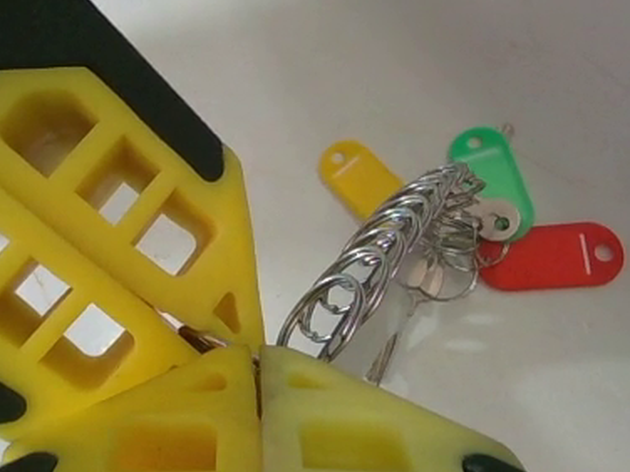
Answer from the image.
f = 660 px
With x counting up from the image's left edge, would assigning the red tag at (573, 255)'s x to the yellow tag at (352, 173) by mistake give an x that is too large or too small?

too large

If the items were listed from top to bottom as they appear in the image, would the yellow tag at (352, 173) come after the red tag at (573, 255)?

no

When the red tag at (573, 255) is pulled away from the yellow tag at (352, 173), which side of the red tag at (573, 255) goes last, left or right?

left

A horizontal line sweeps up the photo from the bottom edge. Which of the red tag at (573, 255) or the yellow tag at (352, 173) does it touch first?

the red tag

